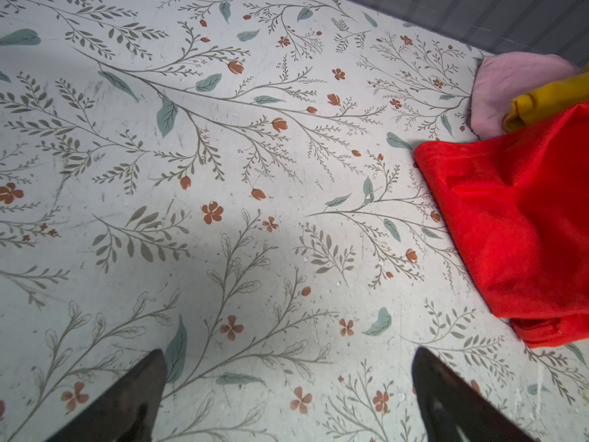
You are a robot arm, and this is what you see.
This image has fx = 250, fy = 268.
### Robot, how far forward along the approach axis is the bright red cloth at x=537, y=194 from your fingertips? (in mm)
154 mm

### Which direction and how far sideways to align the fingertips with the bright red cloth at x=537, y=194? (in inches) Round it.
right by 9 in

